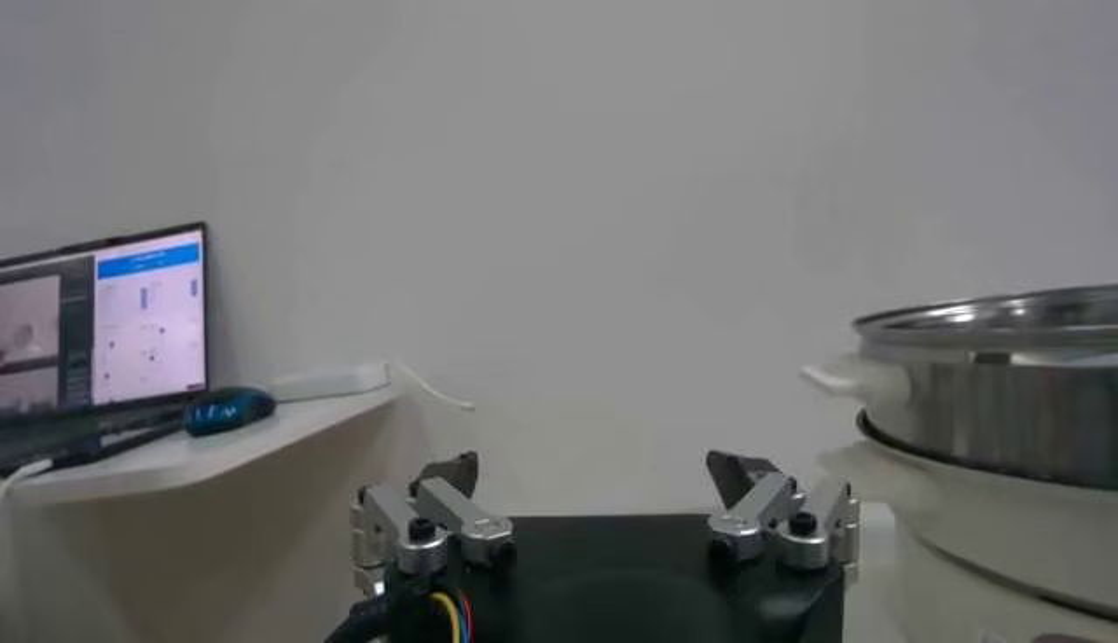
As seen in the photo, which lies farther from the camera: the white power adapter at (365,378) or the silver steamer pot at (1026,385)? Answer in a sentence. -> In terms of distance to the camera, between the white power adapter at (365,378) and the silver steamer pot at (1026,385) the larger belongs to the white power adapter.
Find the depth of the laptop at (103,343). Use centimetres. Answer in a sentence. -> The range from the camera to the laptop at (103,343) is 73.4 centimetres.
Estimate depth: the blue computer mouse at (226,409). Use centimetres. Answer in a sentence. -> Measured from the camera, the blue computer mouse at (226,409) is 50.2 centimetres away.
